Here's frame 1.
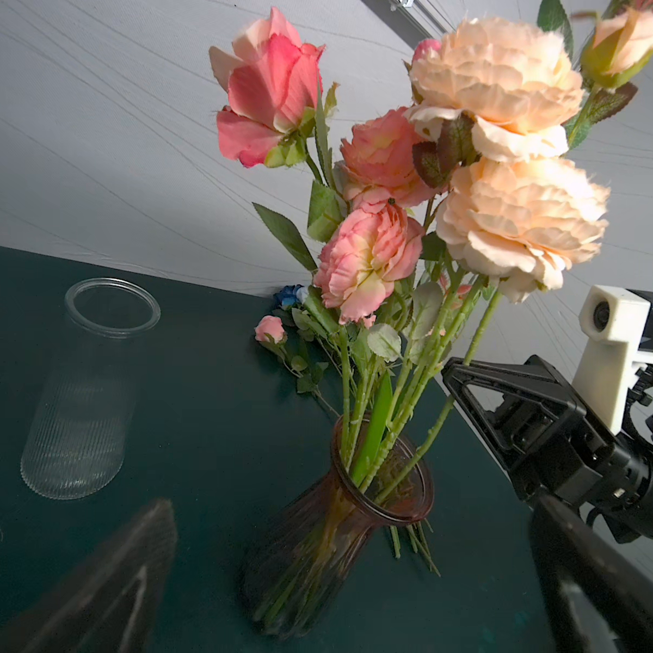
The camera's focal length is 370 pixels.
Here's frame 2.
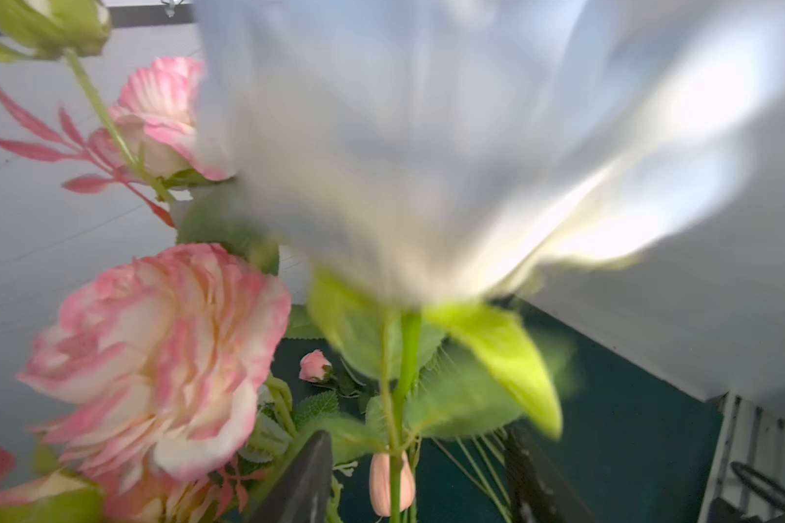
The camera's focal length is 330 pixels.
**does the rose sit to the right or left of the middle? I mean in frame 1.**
Right.

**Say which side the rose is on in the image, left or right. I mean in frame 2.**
Left.

